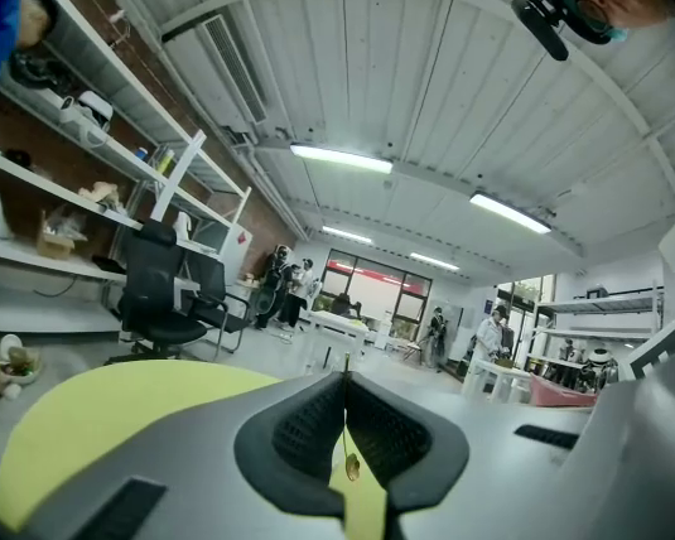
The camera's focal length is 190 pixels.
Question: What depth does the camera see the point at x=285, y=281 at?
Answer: 367.4 centimeters

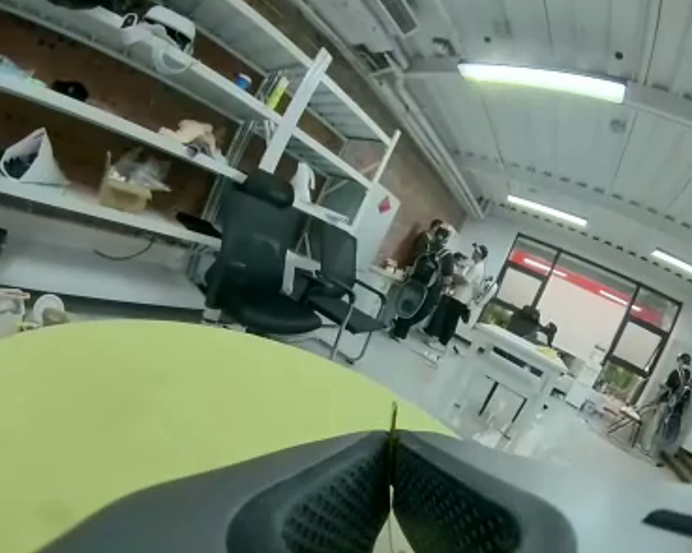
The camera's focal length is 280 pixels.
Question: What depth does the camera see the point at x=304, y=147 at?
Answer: 218.6 centimeters

